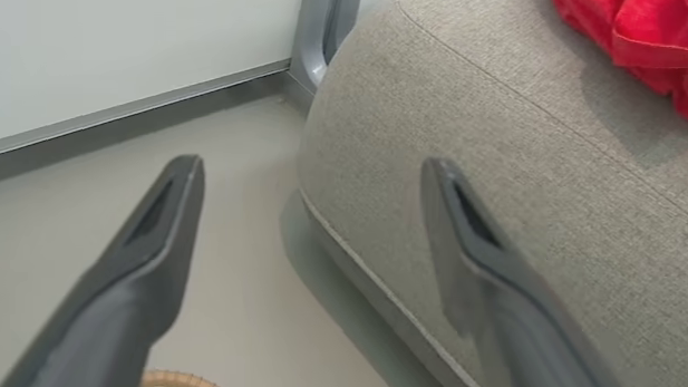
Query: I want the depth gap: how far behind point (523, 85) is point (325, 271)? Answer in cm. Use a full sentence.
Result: Along the optical axis, point (325, 271) lies beyond point (523, 85) by 25.4 cm.
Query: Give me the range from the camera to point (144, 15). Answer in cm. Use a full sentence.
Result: In this image, the depth of point (144, 15) is roughly 56.1 cm.
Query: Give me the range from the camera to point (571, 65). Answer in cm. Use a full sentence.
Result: The distance from the camera to point (571, 65) is 37.9 cm.
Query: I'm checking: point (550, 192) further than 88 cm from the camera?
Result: No
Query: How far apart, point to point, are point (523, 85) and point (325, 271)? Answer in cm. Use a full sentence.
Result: Measured point to point, point (523, 85) and point (325, 271) are 33.4 cm apart.
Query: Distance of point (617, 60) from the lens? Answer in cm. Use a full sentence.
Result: In camera coordinates, point (617, 60) has a depth of 34.6 cm.
